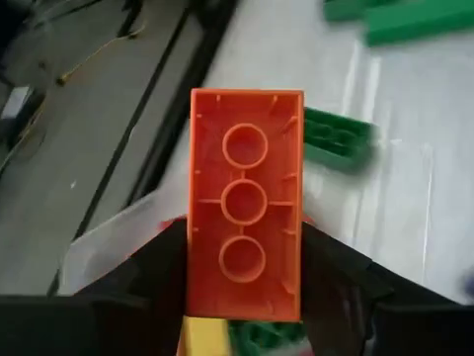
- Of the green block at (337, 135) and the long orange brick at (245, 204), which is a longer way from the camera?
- The green block, it's more distant.
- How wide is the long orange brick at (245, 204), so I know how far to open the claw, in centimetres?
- Maybe 3.2 centimetres.
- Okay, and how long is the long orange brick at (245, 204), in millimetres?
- 65 millimetres, roughly.
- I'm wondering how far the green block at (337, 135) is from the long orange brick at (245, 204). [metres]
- Close to 0.172 metres.
